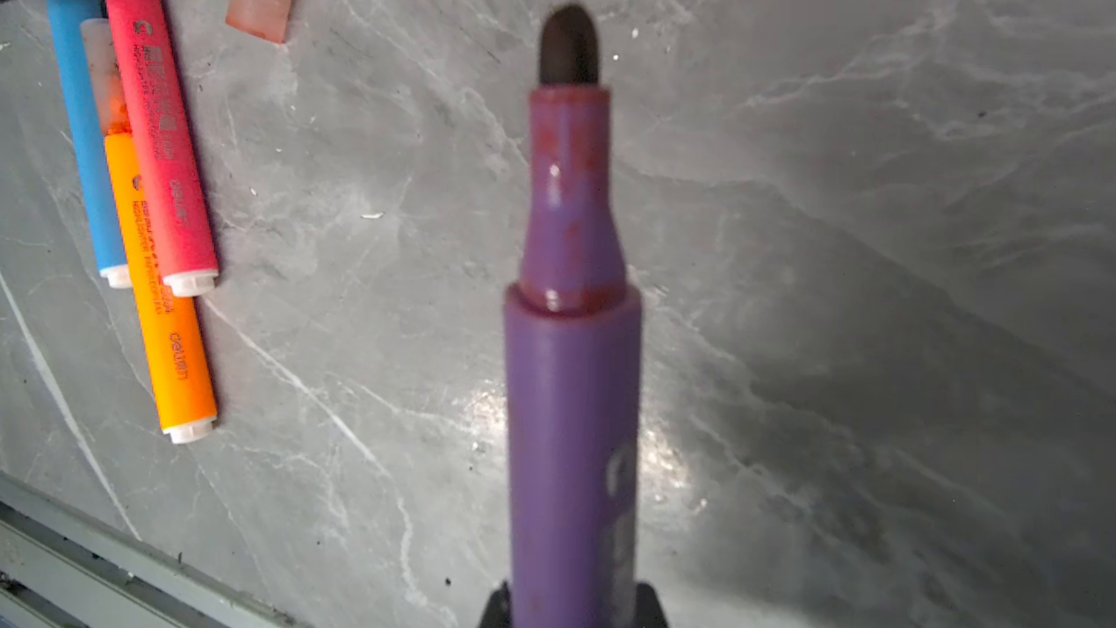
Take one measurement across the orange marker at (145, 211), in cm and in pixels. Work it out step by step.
True span: about 13.5 cm
Edges: (106, 21), (193, 440)
Span in pixels = sqrt((193 - 106)^2 + (440 - 21)^2) = 428 px
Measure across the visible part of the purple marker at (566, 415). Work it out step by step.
True span: about 1.3 cm
Edges: (508, 415), (637, 415)
Span in pixels = 637 - 508 = 129 px
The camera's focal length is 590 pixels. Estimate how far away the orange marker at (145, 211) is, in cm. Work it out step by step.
Distance = focal length * true span / span in pixels = 590 * 13.5 / 428 = 18.6 cm
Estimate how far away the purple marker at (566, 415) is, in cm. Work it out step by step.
Distance = focal length * true span / span in pixels = 590 * 1.3 / 129 = 5.9 cm
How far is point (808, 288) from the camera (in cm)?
12.6
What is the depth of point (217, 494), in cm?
20.5
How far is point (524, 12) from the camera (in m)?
0.147
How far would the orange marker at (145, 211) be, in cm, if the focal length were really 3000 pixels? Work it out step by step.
Distance = focal length * true span / span in pixels = 3000 * 13.5 / 428 = 94.6 cm
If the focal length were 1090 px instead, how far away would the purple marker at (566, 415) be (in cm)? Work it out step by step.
Distance = focal length * true span / span in pixels = 1090 * 1.3 / 129 = 11.0 cm
